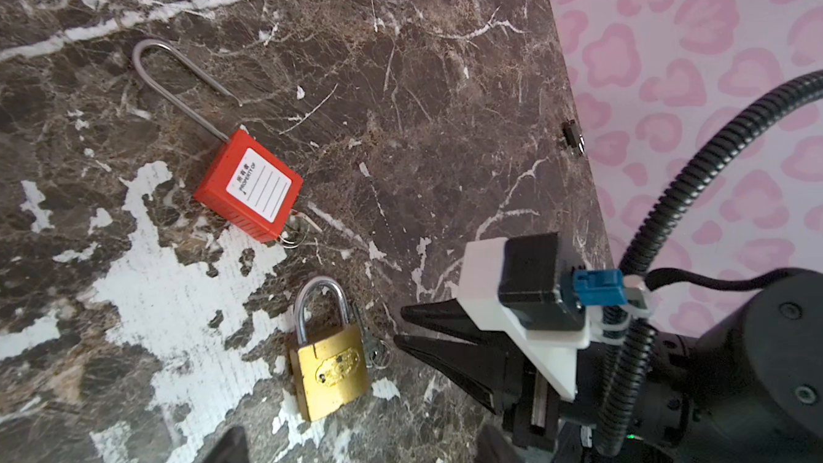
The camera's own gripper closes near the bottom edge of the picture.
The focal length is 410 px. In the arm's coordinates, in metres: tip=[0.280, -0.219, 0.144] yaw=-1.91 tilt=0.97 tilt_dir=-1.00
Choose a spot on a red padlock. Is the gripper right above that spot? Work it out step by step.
Red padlock: pixel (248, 186)
Going straight down, the gripper lands at: (158, 386)
Gap right in the picture ≈ 0.028 m
Gap up in the picture ≈ 0.092 m
Picture right, in the arm's axes = (cos(yaw), sin(yaw)) = (cos(-1.91), sin(-1.91)) = (-0.333, -0.943)
Picture up, in the arm's axes = (-sin(yaw), cos(yaw)) = (0.943, -0.333)
Move = gap right × picture right + gap up × picture up = 0.028 × (-0.333, -0.943) + 0.092 × (0.943, -0.333) = (0.077, -0.057) m
Goal = tip + move = (0.280, -0.219) + (0.077, -0.057) = (0.357, -0.276) m
Distance to move = √(0.077² + (-0.057)²) = 0.096 m
Lined up (within 0.02 m)? 0.096 ≥ 0.02, so no
